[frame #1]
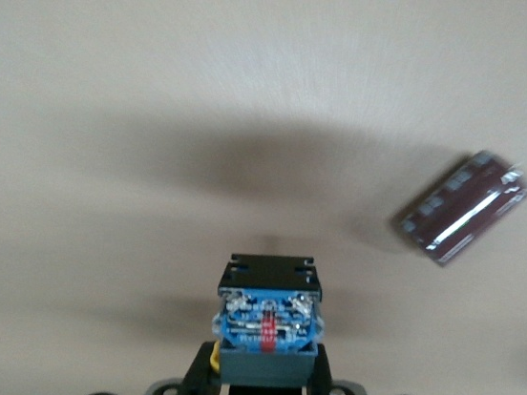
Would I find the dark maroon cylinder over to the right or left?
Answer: Right.
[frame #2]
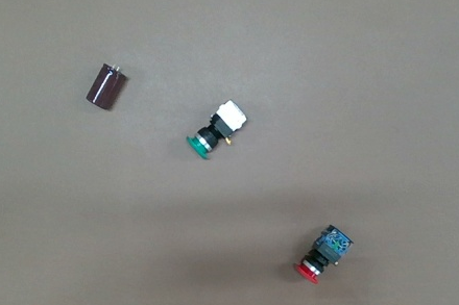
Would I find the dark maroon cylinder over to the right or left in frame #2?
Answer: Left.
